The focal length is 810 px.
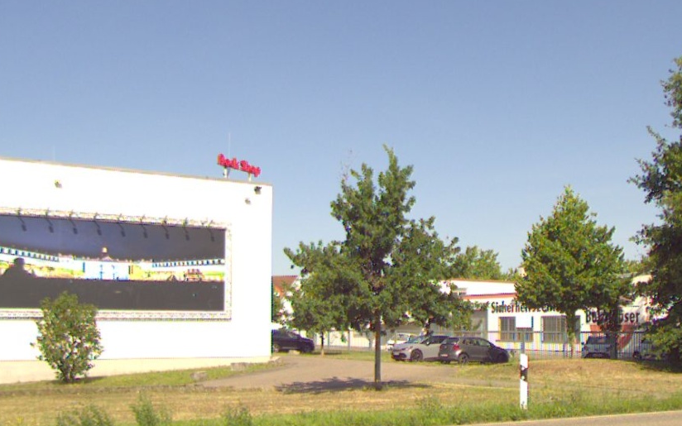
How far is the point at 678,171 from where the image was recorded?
32.6m

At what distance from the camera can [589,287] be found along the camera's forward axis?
3524 cm

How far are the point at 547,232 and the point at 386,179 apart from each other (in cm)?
1552

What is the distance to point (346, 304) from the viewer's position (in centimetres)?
2151

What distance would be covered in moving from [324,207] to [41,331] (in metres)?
14.1

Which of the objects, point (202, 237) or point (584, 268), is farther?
point (202, 237)

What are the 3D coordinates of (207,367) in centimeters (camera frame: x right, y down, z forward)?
(-557, 619, 3362)

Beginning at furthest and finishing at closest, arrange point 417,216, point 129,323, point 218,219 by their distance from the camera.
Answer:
point 218,219 → point 129,323 → point 417,216

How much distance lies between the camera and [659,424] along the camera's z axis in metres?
11.6

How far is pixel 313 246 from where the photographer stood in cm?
2389

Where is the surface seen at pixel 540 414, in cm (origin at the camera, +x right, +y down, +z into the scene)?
(334, 324, 1333)

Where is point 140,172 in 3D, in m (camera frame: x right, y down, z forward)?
(-9.20, -1.74, 38.00)

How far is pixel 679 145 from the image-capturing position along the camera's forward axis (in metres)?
34.5

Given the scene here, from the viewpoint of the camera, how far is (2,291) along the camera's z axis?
3455cm

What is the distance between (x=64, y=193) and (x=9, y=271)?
13.2ft

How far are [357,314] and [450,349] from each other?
687 inches

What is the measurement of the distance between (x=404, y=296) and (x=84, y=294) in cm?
1927

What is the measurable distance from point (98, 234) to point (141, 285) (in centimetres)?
286

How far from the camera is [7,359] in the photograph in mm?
34319

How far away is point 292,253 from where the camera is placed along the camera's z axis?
24105mm

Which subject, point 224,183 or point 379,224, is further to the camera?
point 224,183

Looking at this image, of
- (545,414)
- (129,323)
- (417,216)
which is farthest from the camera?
(129,323)
